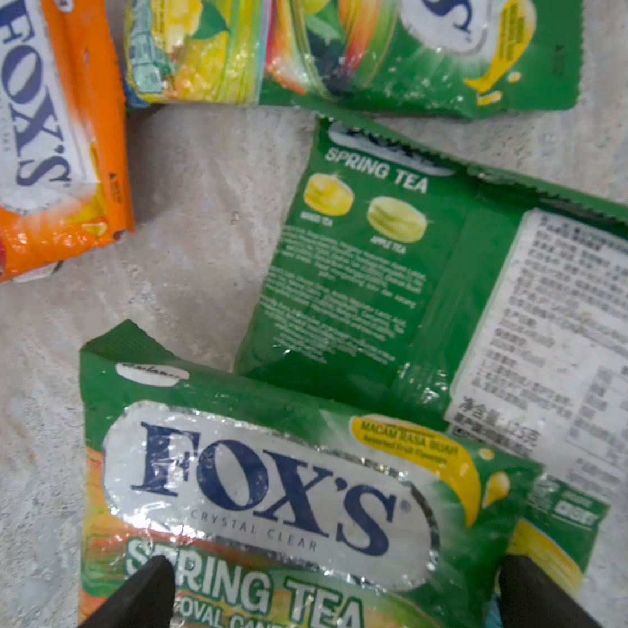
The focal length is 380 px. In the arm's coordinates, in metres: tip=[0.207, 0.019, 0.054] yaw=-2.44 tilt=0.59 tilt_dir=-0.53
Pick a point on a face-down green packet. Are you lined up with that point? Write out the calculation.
Face-down green packet: pixel (456, 278)
Spot straight below the gripper: (331, 577)
Offset right in the picture ≈ 0.034 m
Offset up in the picture ≈ 0.072 m
Picture right, in the arm's axes = (cos(yaw), sin(yaw)) = (cos(-2.44), sin(-2.44)) = (-0.764, -0.645)
Picture up, in the arm's axes = (-sin(yaw), cos(yaw)) = (0.645, -0.764)
Move = offset right · picture right + offset up · picture up = 0.034 · (-0.764, -0.645) + 0.072 · (0.645, -0.764) = (0.020, -0.077) m
Target = tip + move = (0.207, 0.019) + (0.020, -0.077) = (0.227, -0.058) m
Length of the move = √(0.020² + (-0.077)²) = 0.080 m
Lined up (within 0.02 m)? 0.080 ≥ 0.02, so no
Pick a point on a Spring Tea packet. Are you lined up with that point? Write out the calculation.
Spring Tea packet: pixel (283, 511)
Spot straight below the gripper: (331, 577)
Offset right in the picture ≈ -0.011 m
Offset up in the picture ≈ 0.015 m
Picture right, in the arm's axes = (cos(yaw), sin(yaw)) = (cos(-2.44), sin(-2.44)) = (-0.764, -0.645)
Picture up, in the arm's axes = (-sin(yaw), cos(yaw)) = (0.645, -0.764)
Move = offset right · picture right + offset up · picture up = -0.011 · (-0.764, -0.645) + 0.015 · (0.645, -0.764) = (0.018, -0.004) m
Target = tip + move = (0.207, 0.019) + (0.018, -0.004) = (0.225, 0.015) m
Length of the move = √(0.018² + (-0.004)²) = 0.018 m
Lined up (within 0.02 m)? 0.018 < 0.02, so yes
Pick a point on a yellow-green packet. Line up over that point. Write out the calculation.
Yellow-green packet: pixel (342, 51)
Spot straight below the gripper: (331, 577)
Offset right in the picture ≈ 0.000 m
Offset up in the picture ≈ 0.148 m
Picture right, in the arm's axes = (cos(yaw), sin(yaw)) = (cos(-2.44), sin(-2.44)) = (-0.764, -0.645)
Picture up, in the arm's axes = (-sin(yaw), cos(yaw)) = (0.645, -0.764)
Move = offset right · picture right + offset up · picture up = 0.000 · (-0.764, -0.645) + 0.148 · (0.645, -0.764) = (0.095, -0.113) m
Target = tip + move = (0.207, 0.019) + (0.095, -0.113) = (0.302, -0.094) m
Length of the move = √(0.095² + (-0.113)²) = 0.148 m
Already lined up (within 0.02 m)? 0.148 ≥ 0.02, so no
